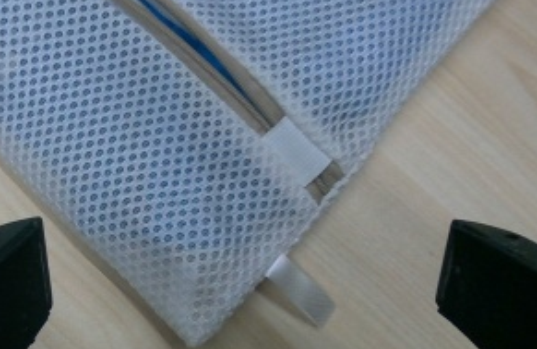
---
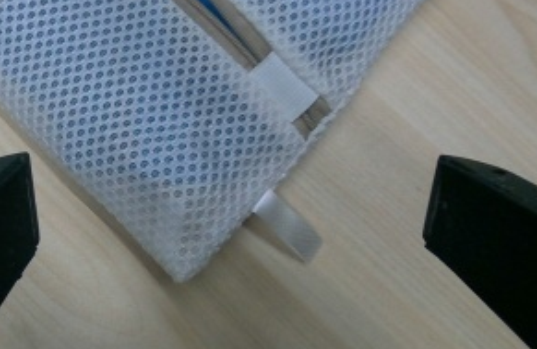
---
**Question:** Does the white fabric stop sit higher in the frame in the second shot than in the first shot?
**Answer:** yes

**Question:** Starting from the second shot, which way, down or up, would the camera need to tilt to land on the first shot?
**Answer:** up

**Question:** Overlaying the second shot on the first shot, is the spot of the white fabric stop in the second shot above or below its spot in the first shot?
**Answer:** above

